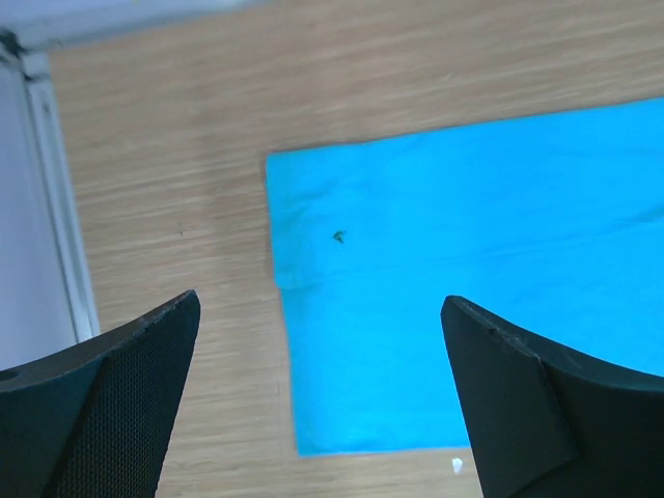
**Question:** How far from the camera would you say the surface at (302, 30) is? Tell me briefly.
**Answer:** From the viewpoint of this photo, the surface at (302, 30) is 15.2 in away.

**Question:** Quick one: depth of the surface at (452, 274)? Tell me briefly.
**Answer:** Along the camera's viewing axis, the surface at (452, 274) is 15.3 in out.

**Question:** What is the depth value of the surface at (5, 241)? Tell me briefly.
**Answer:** The distance from the camera to the surface at (5, 241) is 16.2 in.

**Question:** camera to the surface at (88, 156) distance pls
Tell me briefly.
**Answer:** From the lens, the surface at (88, 156) is about 16.3 in away.

